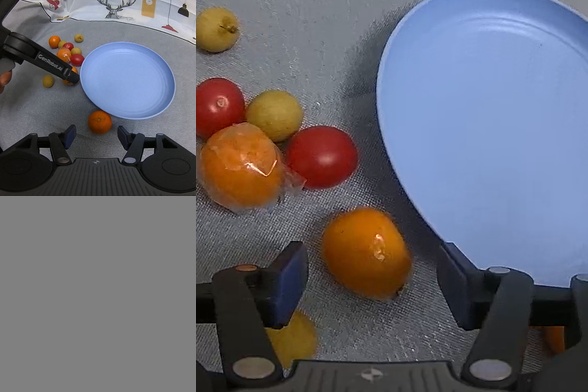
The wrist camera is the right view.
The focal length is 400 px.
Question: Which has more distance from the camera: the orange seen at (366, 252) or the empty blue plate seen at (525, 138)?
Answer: I think the empty blue plate.

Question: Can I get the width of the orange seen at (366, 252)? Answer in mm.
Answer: About 35 mm.

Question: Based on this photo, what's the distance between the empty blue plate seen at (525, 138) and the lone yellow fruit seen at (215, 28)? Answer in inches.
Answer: About 7.4 in apart.

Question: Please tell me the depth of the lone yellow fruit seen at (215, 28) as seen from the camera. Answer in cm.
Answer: Roughly 20.3 cm from the viewpoint.

